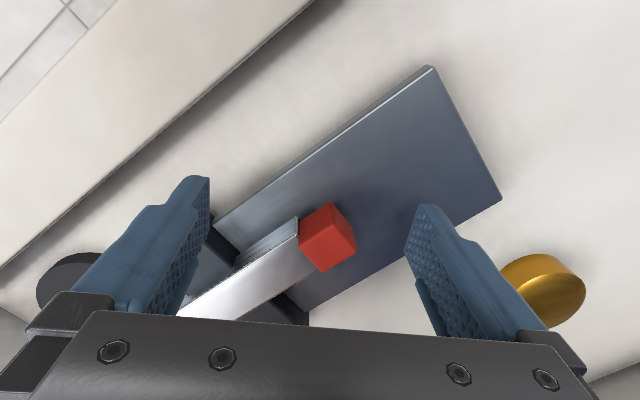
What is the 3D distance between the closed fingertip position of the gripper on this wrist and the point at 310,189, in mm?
49

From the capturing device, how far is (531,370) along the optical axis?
0.211 ft

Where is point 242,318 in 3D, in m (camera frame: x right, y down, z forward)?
(-0.053, 0.081, 0.223)

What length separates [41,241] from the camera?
0.229m

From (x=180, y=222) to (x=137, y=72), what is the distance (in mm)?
91

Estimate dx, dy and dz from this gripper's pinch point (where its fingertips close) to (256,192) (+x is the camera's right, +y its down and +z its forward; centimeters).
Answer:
(-3.6, -1.2, 4.7)

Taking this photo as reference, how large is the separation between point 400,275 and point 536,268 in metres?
0.098

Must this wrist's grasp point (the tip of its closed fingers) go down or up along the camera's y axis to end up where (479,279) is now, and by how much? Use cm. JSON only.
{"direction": "down", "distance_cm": 1.8}

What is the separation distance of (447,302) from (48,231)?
25.7 cm

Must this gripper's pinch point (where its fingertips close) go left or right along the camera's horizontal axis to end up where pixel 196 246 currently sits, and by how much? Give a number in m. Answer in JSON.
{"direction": "left", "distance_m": 0.047}

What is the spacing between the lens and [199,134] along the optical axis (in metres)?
0.199

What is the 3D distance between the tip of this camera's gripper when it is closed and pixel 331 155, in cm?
5.1

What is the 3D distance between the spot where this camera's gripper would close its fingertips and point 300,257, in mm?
47

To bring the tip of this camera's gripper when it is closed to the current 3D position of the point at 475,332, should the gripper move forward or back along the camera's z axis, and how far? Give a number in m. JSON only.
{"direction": "back", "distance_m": 0.054}

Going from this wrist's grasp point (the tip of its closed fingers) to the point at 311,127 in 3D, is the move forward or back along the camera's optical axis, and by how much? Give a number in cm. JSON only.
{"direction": "forward", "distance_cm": 4.6}

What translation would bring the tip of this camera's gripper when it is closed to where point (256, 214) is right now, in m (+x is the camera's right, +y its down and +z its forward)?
(-0.037, 0.001, 0.053)

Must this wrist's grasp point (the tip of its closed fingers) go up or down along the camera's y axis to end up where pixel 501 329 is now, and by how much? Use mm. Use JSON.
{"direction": "down", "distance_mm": 27}

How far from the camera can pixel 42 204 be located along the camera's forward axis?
0.601ft

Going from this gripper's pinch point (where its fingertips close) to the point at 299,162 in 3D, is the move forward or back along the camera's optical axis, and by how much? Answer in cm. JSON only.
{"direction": "forward", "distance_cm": 3.9}

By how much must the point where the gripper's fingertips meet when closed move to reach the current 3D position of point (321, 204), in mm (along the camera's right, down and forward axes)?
(4, -5, 52)
